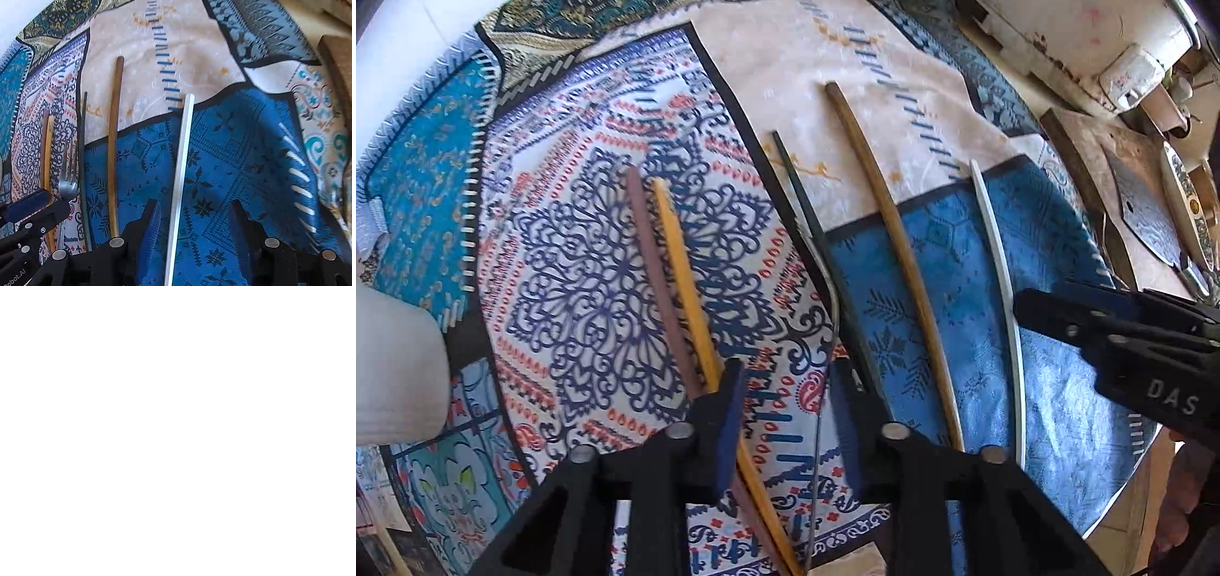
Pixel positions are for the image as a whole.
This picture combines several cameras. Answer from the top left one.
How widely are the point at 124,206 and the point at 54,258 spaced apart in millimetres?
90

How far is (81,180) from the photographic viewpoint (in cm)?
17.0

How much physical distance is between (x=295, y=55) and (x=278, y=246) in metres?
0.155

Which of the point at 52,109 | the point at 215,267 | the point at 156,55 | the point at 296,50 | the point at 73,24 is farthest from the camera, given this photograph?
the point at 73,24

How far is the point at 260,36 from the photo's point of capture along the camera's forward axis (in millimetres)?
155

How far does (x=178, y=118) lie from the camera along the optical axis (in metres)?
0.155

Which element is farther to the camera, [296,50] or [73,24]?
[73,24]

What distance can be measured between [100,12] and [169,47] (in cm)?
18.1

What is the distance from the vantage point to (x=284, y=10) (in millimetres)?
157

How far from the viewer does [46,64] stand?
0.259 metres

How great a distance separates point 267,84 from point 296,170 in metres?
0.075

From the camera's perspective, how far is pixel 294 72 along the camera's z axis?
130 mm

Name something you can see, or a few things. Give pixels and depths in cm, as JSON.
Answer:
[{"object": "white chopstick", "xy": [178, 189], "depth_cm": 13.6}]

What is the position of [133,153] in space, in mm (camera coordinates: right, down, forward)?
(-35, 8, 159)

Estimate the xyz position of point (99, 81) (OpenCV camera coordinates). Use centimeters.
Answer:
(-8.4, -6.8, 19.5)

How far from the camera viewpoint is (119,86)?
0.595ft

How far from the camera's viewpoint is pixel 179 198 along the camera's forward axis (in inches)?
5.30
